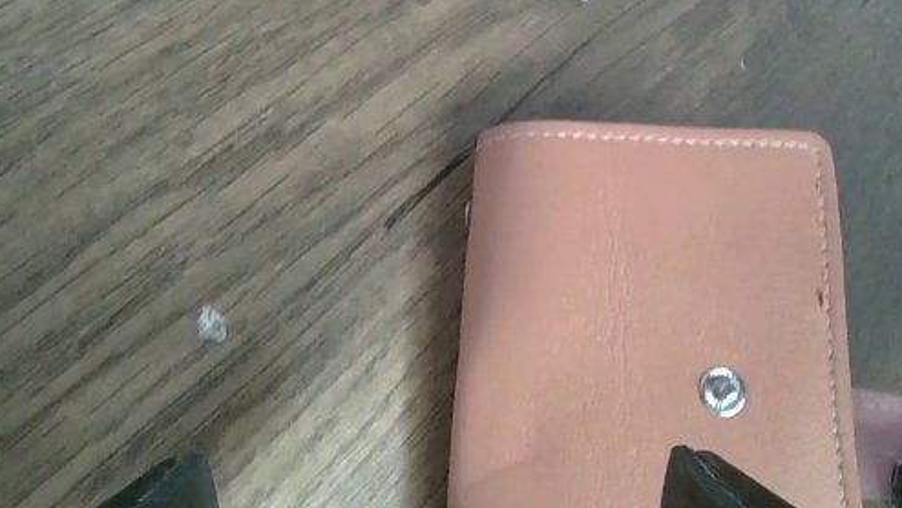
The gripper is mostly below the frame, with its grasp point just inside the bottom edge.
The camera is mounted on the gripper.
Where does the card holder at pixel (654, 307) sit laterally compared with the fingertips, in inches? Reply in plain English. To be in line with the card holder at pixel (654, 307), the fingertips should slide 1.6 inches right.
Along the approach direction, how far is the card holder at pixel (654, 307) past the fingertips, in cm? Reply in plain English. Along where the gripper points, the separation between its tips and the card holder at pixel (654, 307) is 4.8 centimeters.
